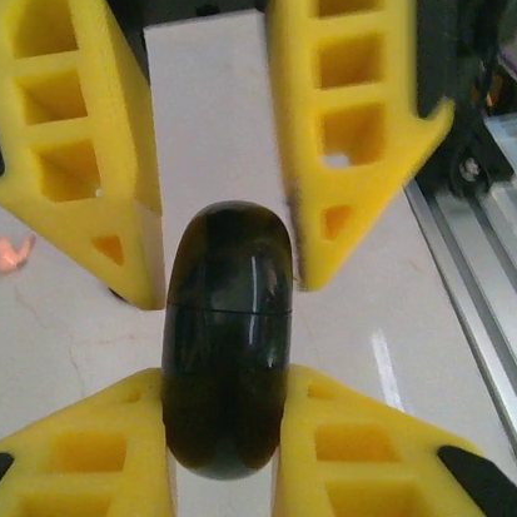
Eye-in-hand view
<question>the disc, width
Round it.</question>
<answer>2 cm</answer>
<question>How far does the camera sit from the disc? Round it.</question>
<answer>7 cm</answer>
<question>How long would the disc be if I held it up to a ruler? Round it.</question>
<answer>4 cm</answer>
